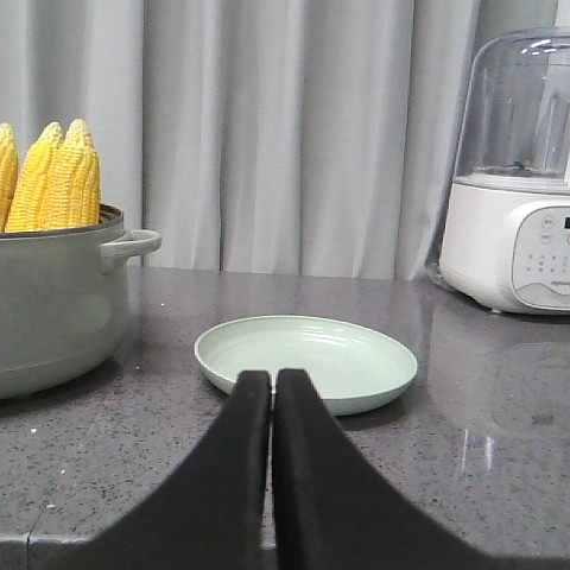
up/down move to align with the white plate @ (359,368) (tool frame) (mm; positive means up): -212
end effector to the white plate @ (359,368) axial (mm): 369
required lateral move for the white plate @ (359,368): right
